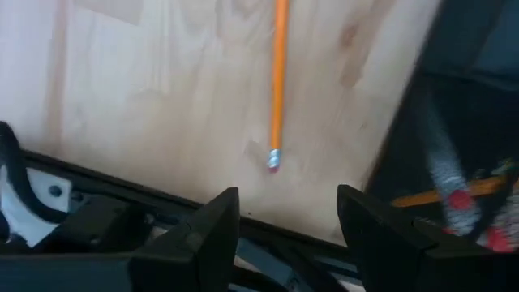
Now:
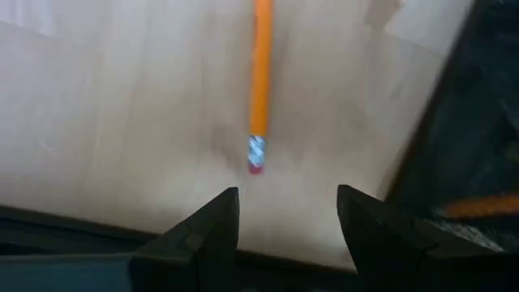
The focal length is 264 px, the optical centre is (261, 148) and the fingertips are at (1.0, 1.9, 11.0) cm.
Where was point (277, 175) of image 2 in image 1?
[288, 174]
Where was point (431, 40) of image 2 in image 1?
[384, 96]
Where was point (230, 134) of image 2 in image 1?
[258, 147]
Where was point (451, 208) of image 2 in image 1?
[397, 201]
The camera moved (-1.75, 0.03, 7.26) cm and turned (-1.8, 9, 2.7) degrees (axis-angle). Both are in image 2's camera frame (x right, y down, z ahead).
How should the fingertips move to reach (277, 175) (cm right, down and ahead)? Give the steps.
Match in image 1: (288, 174)
Lens distortion: small
Corrected for the turn = (288, 174) rotated by (1.8, -9, -2.7) degrees = (247, 165)
Parallax in x = 247 − 277 = -30 px
Pixels from centre = 247 − 261 = -14 px
Depth = (focal length × move right − pixels from centre × move ahead) ÷ parallax = (264 × (-1.75) − (-14) × 7.26) ÷ (-30) = (-462 − (-101.64)) ÷ (-30) = -360.36 ÷ (-30) = 12.0 cm
Right of the camera = (x − centre x) × depth ÷ focal length = (277 − 261) × 12.0 ÷ 264 = 0.7 cm
Down from the camera = (y − centre y) × depth ÷ focal length = (175 − 148) × 12.0 ÷ 264 = 1.2 cm
Offset = (right, down, depth) − fingertips = (0.7, 1.2, 12.0) − (1.0, 1.9, 11.0) = (-0.3, -0.7, 1.0) cm
Between the fingers? maybe
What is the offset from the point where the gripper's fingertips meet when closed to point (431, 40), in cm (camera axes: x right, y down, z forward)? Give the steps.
Match in image 1: (384, 96)
Lens distortion: small
Corrected for the turn = (384, 96) rotated by (1.8, -9, -2.7) degrees = (335, 86)
Parallax in x = 335 − 431 = -96 px
Pixels from centre = 335 − 261 = 74 px
Depth = (focal length × move right − pixels from centre × move ahead) ÷ parallax = (264 × (-1.75) − 74 × 7.26) ÷ (-96) = (-462 − 537.24) ÷ (-96) = -999.24 ÷ (-96) = 10.4 cm
Right of the camera = (x − centre x) × depth ÷ focal length = (431 − 261) × 10.4 ÷ 264 = 6.7 cm
Down from the camera = (y − centre y) × depth ÷ focal length = (40 − 148) × 10.4 ÷ 264 = -4.3 cm
Offset = (right, down, depth) − fingertips = (6.7, -4.3, 10.4) − (1.0, 1.9, 11.0) = (5.7, -6.2, -0.6) cm
Between the fingers? no
